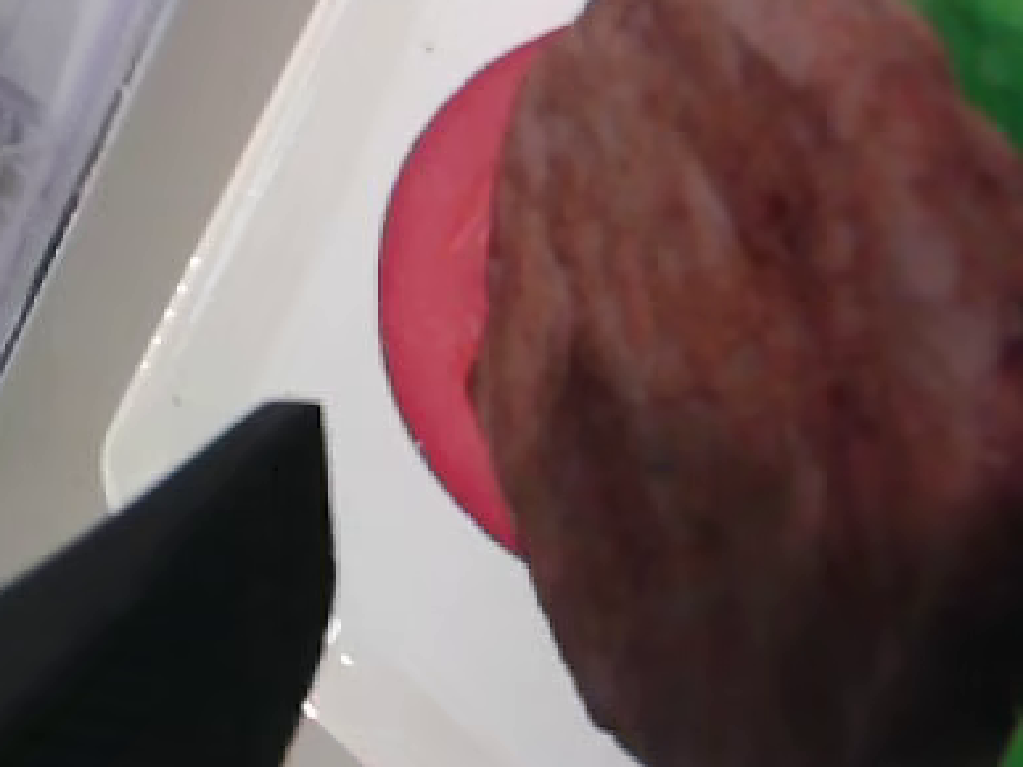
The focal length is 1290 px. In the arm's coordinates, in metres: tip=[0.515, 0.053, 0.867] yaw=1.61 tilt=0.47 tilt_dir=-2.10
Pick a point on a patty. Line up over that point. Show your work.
Patty: at (804, 421)
Going straight down, the gripper lands at: (661, 483)
Error right in the image: about 0.020 m
Error up in the image: about 0.013 m
Image right, in the arm's axes = (cos(yaw), sin(yaw)) = (cos(1.61), sin(1.61)) = (-0.039, 0.999)
Image up, in the arm's axes = (-sin(yaw), cos(yaw)) = (-0.999, -0.039)
Move = error right * image right + error up * image up = 0.020 * (-0.039, 0.999) + 0.013 * (-0.999, -0.039) = (-0.014, 0.019) m
Target = tip + move = (0.515, 0.053) + (-0.014, 0.019) = (0.501, 0.072) m
Length of the move = sqrt((-0.014)^2 + 0.019^2) = 0.024 m
Lined up to begin with (within 0.02 m)? 0.024 >= 0.02, so no
